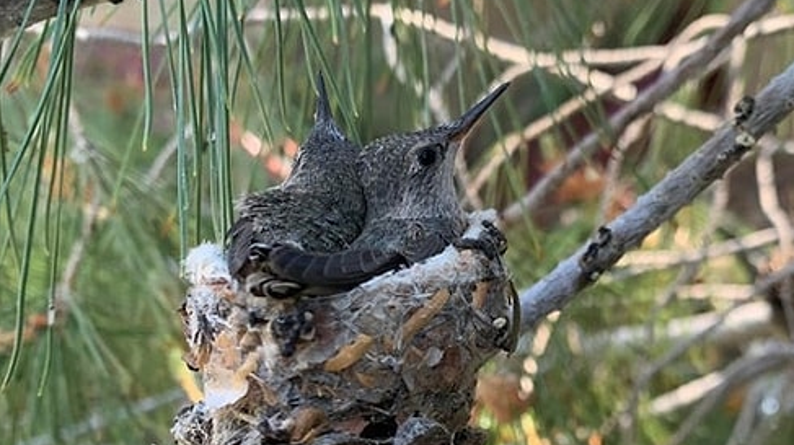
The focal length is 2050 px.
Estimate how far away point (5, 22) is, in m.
0.274
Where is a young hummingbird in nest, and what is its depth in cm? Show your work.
Pixel: (392, 209)
Endpoints: (305, 290), (506, 87)
Size in the image = sqrt((506 - 305)^2 + (290 - 87)^2) = 286 px
Real size: about 4.2 cm
Distance = focal length * real size / size in the image = 2050 * 4.2 / 286 = 30.1 cm
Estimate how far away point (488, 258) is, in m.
0.285
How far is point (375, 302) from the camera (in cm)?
27.0
